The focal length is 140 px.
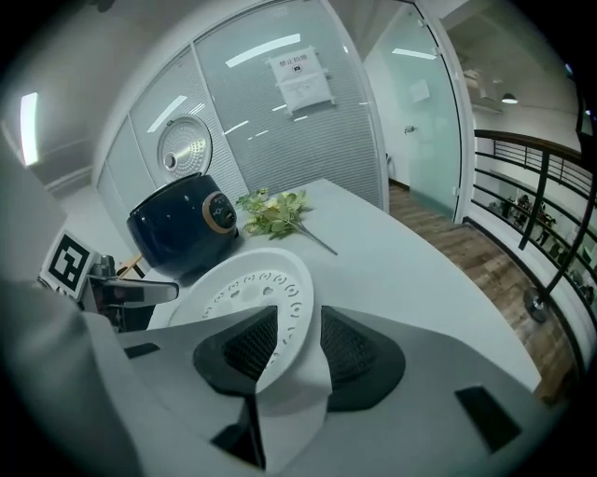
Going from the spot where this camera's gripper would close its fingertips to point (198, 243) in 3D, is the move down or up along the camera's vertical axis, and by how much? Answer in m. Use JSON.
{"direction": "up", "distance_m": 0.040}

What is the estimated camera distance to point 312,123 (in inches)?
31.95

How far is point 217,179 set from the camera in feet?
3.50

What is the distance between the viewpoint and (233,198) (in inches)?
45.49

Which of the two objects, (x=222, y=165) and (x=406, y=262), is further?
(x=222, y=165)

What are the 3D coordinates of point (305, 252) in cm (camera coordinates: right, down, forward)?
(1.7, 2.9, 26.3)

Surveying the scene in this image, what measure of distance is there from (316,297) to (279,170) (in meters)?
1.04

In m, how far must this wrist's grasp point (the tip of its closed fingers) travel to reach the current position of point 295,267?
0.08

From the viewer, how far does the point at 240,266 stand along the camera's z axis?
234mm

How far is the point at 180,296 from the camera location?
10.68 inches

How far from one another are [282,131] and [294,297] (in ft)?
3.56

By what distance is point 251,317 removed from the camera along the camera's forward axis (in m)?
0.08

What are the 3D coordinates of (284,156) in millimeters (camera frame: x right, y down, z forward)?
(-84, -599, 955)

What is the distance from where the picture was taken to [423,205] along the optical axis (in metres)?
1.47

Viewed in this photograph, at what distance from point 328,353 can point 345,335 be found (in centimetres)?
3.3

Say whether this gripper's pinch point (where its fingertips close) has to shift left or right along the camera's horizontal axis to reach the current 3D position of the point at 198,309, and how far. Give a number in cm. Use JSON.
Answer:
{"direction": "left", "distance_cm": 15.6}

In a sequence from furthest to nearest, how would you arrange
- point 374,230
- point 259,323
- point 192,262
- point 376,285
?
point 192,262
point 374,230
point 376,285
point 259,323

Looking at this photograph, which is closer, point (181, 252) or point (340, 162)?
point (181, 252)

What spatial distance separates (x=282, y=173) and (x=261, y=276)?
97.8 cm

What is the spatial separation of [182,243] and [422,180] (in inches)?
90.95

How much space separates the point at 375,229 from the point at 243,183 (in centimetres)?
110.2

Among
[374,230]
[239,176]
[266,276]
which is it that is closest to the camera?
[266,276]

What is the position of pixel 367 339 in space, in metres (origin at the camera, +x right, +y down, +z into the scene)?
(0.035, 0.050, 0.055)

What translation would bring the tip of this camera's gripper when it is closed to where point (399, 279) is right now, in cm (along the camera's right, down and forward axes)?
(14.0, 0.0, 4.6)

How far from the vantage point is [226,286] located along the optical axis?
0.23 meters

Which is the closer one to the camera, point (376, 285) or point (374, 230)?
point (376, 285)

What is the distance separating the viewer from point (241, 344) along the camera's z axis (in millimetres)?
60
